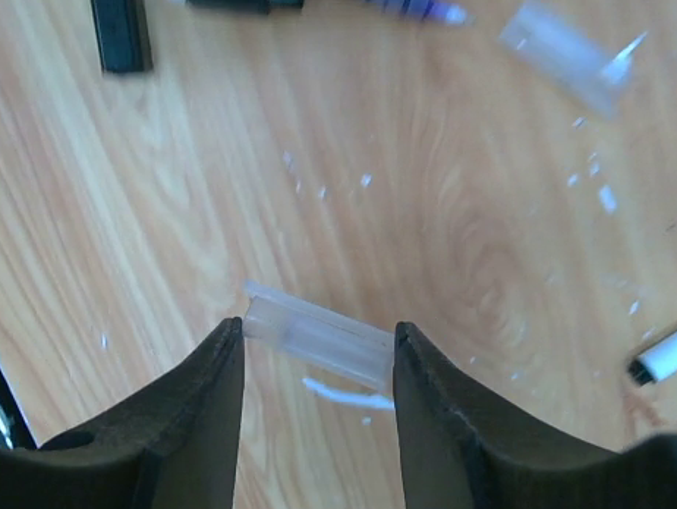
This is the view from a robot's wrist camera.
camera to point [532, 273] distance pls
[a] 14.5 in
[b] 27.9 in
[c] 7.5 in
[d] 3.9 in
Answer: c
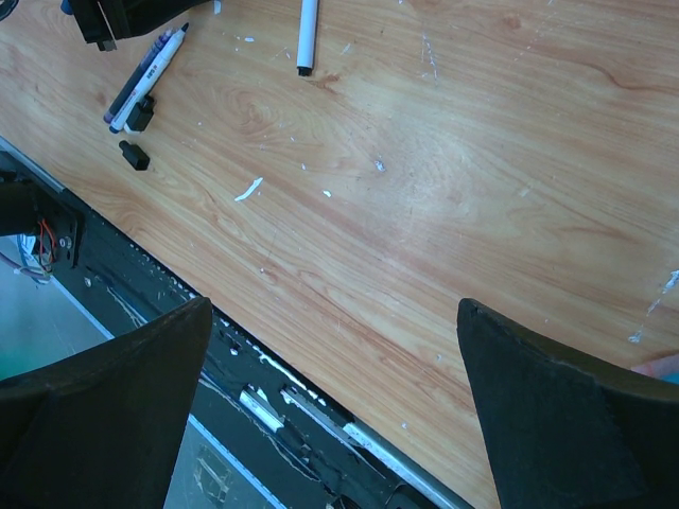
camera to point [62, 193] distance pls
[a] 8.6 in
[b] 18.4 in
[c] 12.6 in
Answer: b
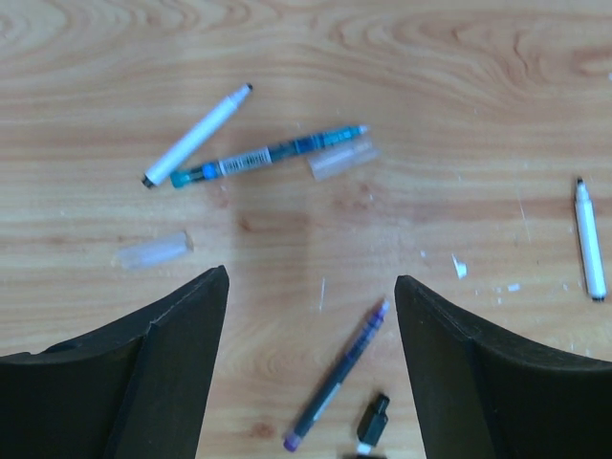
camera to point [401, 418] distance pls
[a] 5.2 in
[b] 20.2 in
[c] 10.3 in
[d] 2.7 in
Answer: c
